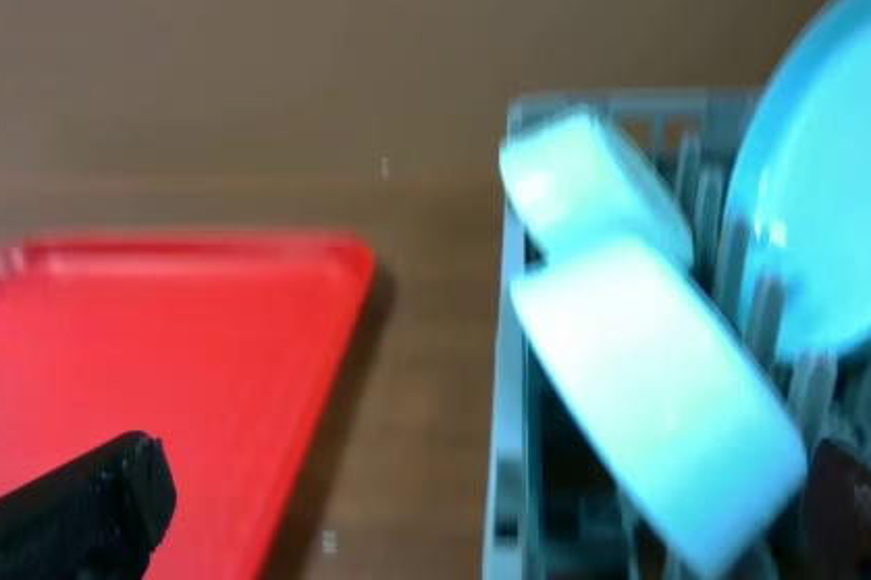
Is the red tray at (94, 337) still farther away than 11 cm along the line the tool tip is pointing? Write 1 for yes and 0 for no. 1
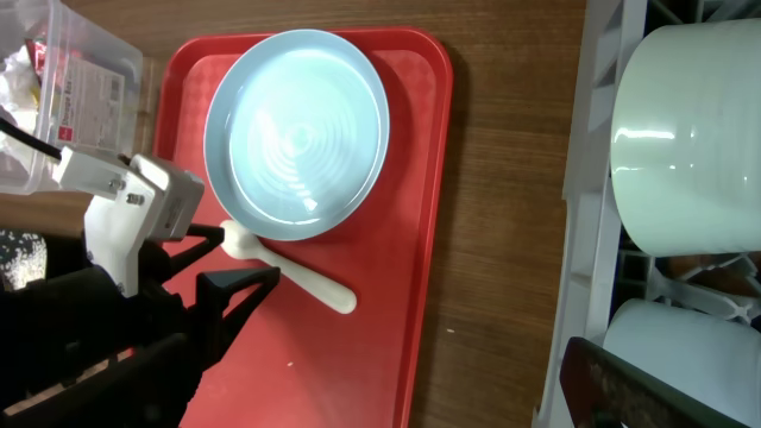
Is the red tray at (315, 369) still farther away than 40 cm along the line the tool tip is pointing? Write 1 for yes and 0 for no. 0
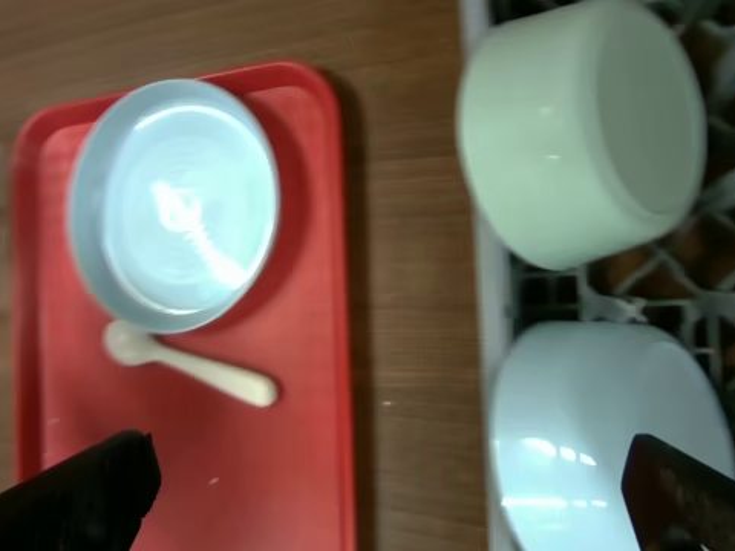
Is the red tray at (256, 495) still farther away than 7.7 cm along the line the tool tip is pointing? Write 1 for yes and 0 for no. 1
